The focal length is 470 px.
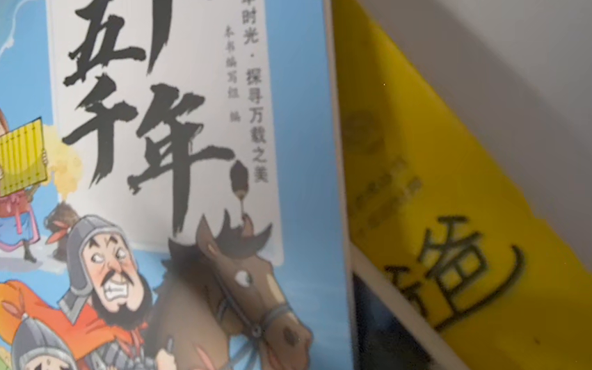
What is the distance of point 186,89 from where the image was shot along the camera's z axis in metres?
0.10

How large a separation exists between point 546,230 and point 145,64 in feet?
0.29

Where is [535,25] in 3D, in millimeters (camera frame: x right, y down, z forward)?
(48, -33, 112)

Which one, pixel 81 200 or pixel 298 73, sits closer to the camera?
pixel 298 73

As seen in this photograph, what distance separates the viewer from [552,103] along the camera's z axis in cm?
11.4

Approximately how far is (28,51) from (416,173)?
108 mm

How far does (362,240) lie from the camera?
11.6cm

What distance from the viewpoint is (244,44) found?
99 millimetres

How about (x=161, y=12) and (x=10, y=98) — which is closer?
(x=161, y=12)

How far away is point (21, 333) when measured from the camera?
13.6 centimetres

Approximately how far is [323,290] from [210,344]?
3.0 centimetres

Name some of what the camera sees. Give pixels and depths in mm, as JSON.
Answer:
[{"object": "yellow book", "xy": [438, 263], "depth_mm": 113}, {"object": "cover", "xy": [135, 45], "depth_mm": 109}]

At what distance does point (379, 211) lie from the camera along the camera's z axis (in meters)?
0.12

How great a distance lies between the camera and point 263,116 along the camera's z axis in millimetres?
100

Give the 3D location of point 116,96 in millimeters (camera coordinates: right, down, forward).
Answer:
(-46, -21, 112)

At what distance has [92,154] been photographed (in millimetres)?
118

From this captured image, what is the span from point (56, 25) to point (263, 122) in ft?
0.23
